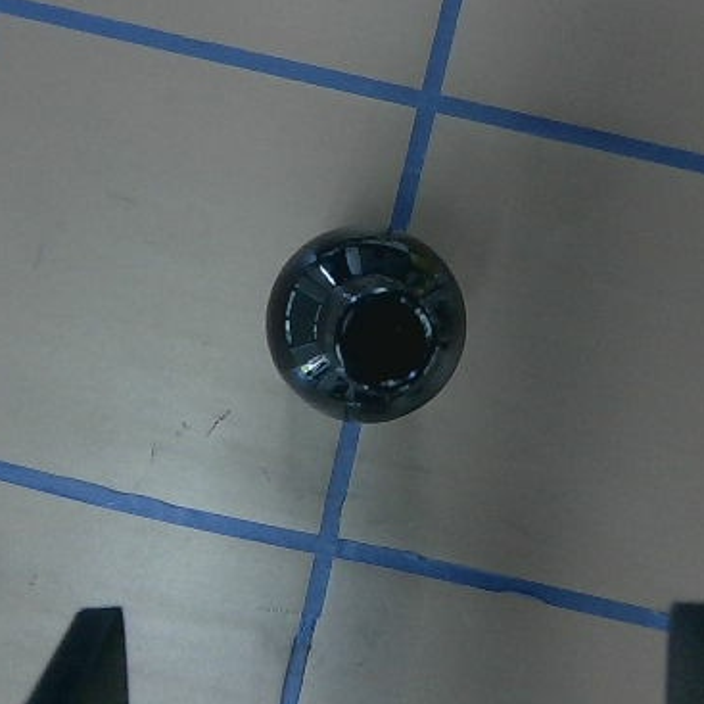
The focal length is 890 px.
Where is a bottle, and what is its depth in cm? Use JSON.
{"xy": [365, 315], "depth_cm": 22.1}
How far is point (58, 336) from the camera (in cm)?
47.0
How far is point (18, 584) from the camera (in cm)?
47.2
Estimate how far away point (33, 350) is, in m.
0.471
